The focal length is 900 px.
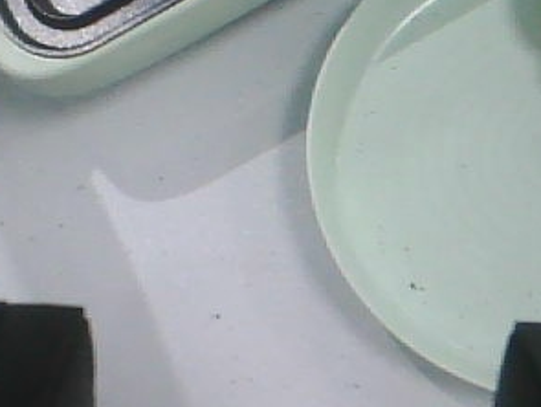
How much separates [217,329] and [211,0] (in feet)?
0.40

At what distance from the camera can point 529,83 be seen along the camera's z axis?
342 mm

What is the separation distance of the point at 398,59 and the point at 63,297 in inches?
6.33

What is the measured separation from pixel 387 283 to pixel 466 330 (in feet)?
0.11

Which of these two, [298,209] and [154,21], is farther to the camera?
[298,209]

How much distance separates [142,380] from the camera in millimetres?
344

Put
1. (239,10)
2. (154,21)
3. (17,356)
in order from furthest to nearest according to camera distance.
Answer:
(239,10) > (154,21) > (17,356)

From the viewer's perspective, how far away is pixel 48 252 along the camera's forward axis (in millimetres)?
360

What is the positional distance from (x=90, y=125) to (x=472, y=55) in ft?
0.51

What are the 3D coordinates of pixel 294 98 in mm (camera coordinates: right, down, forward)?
(10, -42, 358)

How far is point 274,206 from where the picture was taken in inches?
13.76

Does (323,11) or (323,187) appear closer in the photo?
(323,187)

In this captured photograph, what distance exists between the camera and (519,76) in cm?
34.3

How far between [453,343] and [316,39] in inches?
5.21

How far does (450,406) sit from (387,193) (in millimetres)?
80

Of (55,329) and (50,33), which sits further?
(50,33)

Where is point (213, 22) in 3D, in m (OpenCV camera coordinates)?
(-0.021, -0.067, 0.331)

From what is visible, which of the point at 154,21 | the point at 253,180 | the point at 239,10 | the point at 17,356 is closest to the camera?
the point at 17,356

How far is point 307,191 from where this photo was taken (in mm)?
349

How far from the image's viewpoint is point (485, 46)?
347 mm

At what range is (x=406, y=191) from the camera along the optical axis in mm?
338

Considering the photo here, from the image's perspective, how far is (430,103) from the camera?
34.4 centimetres

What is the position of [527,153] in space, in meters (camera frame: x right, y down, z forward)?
(0.097, -0.019, 0.336)
